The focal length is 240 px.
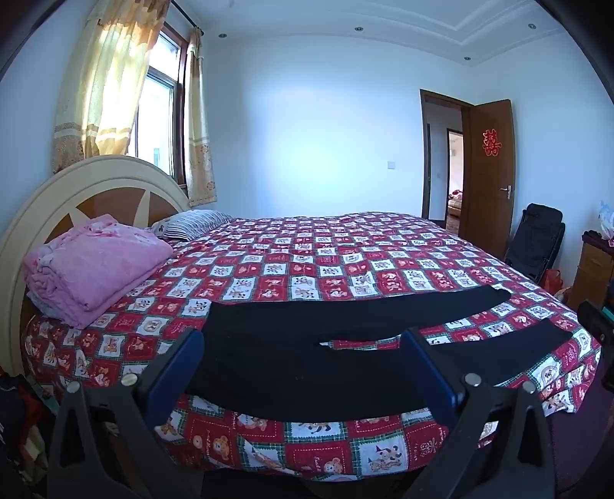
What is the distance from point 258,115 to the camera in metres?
2.203

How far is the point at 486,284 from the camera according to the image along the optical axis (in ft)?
2.071

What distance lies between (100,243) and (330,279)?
0.780m

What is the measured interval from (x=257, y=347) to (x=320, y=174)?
233.0cm

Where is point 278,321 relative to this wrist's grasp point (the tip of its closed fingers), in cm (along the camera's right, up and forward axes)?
(-4.9, -10.1, 38.9)

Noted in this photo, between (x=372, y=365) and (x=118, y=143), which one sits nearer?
(x=372, y=365)

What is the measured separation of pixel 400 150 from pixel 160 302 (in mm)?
2731

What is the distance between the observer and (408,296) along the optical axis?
0.601 m

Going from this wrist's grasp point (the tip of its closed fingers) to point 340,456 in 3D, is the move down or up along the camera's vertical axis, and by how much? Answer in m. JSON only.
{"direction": "down", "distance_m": 0.246}

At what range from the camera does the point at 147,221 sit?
1.261m

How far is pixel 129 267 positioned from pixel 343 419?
74.9cm

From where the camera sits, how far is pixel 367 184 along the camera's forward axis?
97.60 inches

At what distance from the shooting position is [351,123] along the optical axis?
2.234 metres

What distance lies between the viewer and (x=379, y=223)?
1486 mm

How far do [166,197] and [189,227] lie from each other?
44.5 centimetres

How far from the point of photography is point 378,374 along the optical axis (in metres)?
0.363

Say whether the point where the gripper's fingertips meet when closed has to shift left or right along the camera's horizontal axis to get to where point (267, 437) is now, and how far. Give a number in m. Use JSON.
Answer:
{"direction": "left", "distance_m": 0.048}

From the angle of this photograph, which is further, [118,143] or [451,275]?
[118,143]

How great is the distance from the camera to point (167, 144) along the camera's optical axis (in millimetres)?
1633

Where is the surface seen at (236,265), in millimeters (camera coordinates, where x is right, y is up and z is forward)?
(-236, -14, 850)

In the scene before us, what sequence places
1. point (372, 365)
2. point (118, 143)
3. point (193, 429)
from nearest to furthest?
point (193, 429) → point (372, 365) → point (118, 143)

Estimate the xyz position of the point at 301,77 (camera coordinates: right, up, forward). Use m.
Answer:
(0.018, 2.053, 2.028)

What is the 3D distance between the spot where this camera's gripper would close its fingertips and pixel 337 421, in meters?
0.273

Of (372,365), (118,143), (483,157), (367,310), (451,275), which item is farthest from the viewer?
(483,157)

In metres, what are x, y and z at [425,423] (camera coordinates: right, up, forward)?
(0.197, -0.253, 0.263)

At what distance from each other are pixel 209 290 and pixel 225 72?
2693 millimetres
